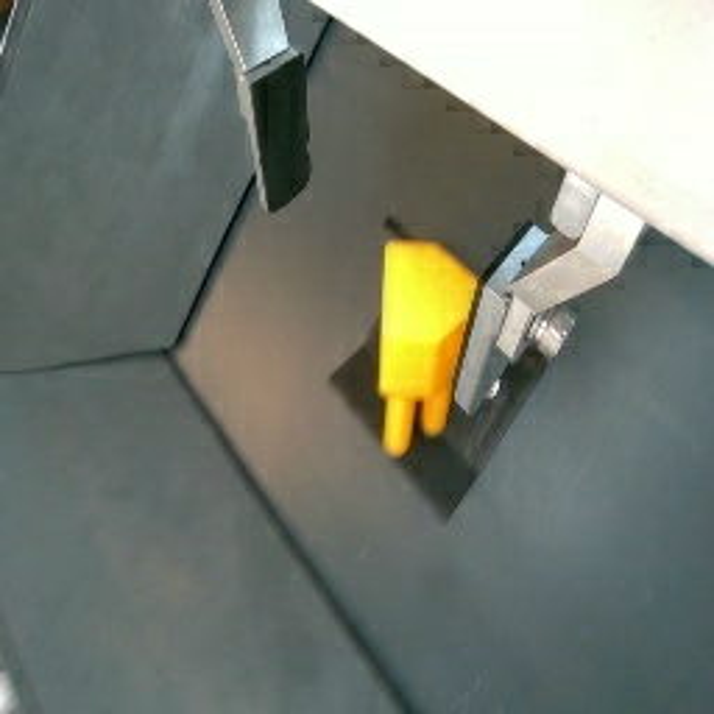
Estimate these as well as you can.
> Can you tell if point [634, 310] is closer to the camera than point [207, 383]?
Yes
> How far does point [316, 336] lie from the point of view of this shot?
15.4 in
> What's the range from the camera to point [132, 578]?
14.2 in
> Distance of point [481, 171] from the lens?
13.1 in
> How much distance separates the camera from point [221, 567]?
14.7 in
